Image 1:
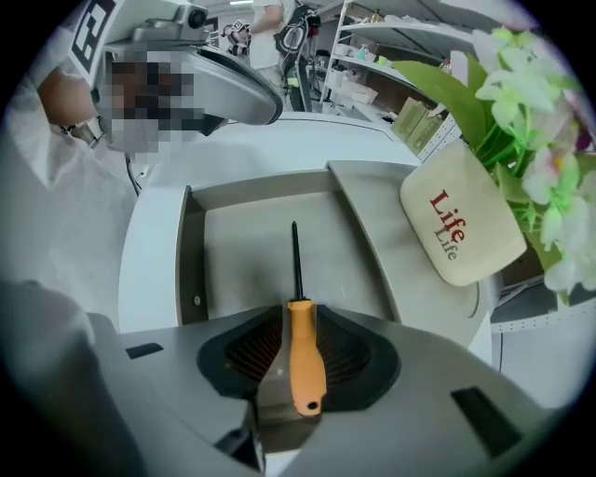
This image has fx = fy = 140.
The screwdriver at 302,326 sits 10 cm from the camera.
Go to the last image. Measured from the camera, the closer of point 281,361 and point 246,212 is point 281,361.
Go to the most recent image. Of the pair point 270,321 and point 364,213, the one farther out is point 364,213.
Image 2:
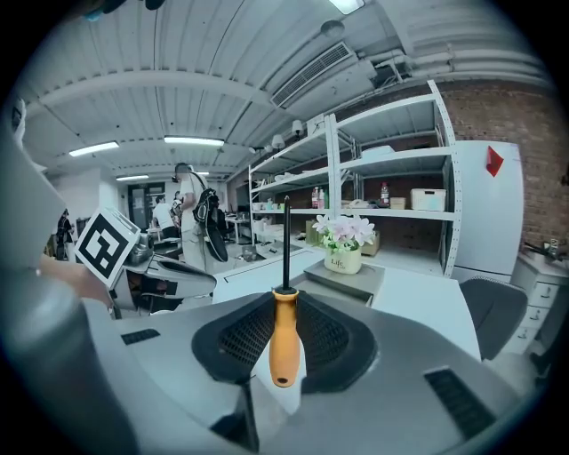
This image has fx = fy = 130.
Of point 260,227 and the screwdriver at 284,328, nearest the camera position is the screwdriver at 284,328.
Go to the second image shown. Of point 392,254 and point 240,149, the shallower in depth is point 392,254.
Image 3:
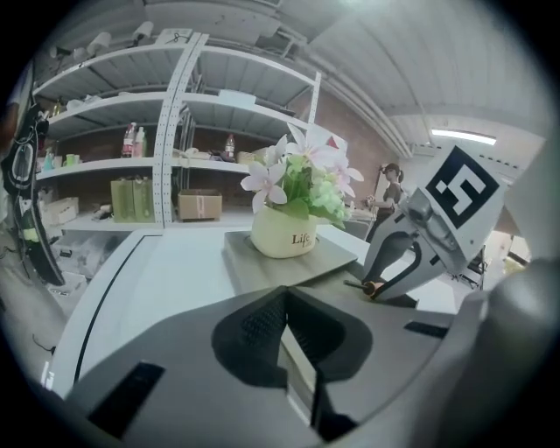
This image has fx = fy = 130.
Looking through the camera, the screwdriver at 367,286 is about 15 cm away.
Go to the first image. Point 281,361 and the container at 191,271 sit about 10 cm from each other.
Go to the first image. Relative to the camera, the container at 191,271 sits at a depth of 9 cm.
